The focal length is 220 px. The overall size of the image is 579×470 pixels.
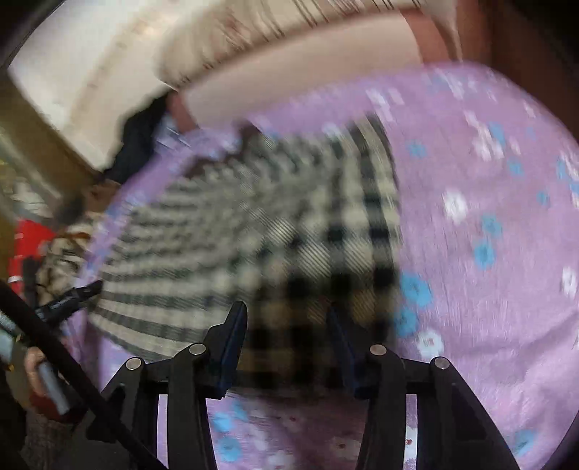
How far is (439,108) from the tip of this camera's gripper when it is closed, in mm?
304

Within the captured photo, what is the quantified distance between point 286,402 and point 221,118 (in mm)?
636

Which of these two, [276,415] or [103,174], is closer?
[276,415]

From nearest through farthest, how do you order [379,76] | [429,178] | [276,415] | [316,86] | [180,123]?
[276,415] → [429,178] → [379,76] → [316,86] → [180,123]

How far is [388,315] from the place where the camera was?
0.119 metres

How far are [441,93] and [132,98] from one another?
111.9cm

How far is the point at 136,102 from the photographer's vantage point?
2.192 feet

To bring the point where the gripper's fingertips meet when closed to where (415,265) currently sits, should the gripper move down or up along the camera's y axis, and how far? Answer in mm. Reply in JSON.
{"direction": "up", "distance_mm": 26}

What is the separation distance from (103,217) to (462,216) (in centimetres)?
80.4

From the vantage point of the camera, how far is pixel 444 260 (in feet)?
0.416

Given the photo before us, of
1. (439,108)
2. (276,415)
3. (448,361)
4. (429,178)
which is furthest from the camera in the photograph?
(439,108)

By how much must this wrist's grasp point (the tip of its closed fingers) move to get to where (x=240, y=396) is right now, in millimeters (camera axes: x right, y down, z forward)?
(-34, 70, 6)

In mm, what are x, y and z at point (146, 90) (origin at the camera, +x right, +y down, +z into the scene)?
(-599, -686, 630)

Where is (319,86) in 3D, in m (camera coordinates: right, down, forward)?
(0.074, -0.357, 0.387)

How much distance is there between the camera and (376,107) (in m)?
0.247

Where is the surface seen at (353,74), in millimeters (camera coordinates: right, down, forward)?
(149, -390, 364)

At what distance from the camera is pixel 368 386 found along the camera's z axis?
0.205ft

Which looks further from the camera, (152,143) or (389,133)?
(152,143)

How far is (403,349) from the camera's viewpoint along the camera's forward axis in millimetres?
111

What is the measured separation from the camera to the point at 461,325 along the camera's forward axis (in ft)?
0.324

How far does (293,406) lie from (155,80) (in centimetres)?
107.9

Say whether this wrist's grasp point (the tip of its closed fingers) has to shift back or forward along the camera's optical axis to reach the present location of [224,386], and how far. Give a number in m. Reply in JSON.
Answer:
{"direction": "back", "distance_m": 0.060}

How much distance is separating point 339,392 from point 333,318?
56 millimetres

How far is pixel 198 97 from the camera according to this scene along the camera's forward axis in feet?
1.554

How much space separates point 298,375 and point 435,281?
10.8 centimetres

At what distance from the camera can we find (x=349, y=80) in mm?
343

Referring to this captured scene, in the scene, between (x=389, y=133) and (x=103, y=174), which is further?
(x=103, y=174)
